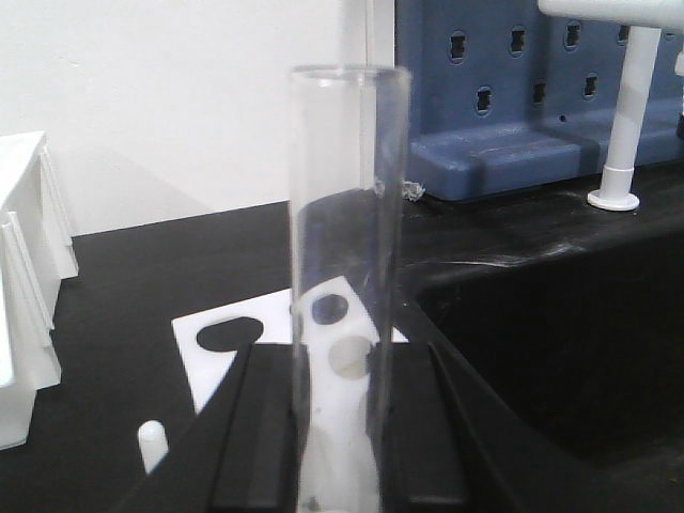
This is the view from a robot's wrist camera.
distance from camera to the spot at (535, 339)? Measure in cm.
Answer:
Close to 45.3 centimetres.
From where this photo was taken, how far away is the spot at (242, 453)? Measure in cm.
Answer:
Estimated at 7.9 centimetres.
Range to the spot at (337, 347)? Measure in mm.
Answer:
94 millimetres or so.
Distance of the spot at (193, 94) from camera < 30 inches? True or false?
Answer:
true
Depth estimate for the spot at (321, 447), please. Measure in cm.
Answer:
The depth is 10.0 centimetres.
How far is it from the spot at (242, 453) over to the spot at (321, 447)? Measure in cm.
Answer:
My estimate is 2.5 centimetres.
